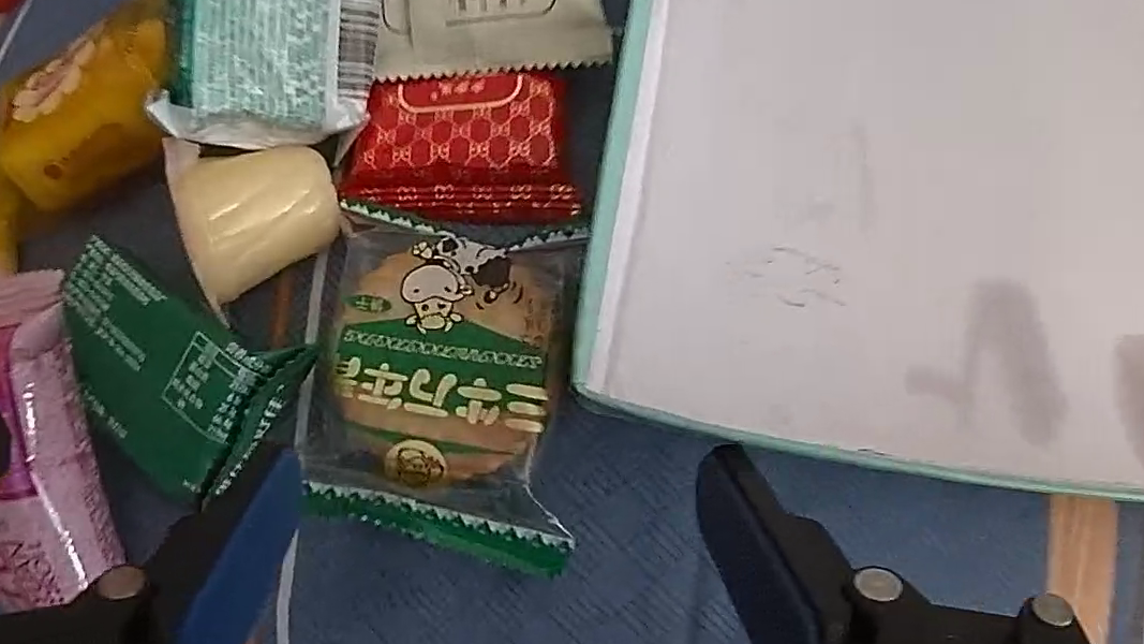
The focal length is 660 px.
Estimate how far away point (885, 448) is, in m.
0.126
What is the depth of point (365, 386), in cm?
13.3
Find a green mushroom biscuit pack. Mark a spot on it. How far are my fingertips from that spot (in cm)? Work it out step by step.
Where the fingertips would meet: pixel (496, 454), depth ≈ 12.9 cm
Green mushroom biscuit pack: pixel (447, 341), depth ≈ 13.5 cm
Forward = object depth - fingertip depth = 13.5 - 12.9 = 0.6 cm
Right of the fingertips ≈ -1.0 cm
Down from the fingertips ≈ -2.2 cm
Straight-line distance = sqrt(forward^2 + right^2 + down^2) = sqrt(0.6^2 + (-1.0)^2 + (-2.2)^2) = 2.5 cm
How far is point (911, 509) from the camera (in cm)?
12.1
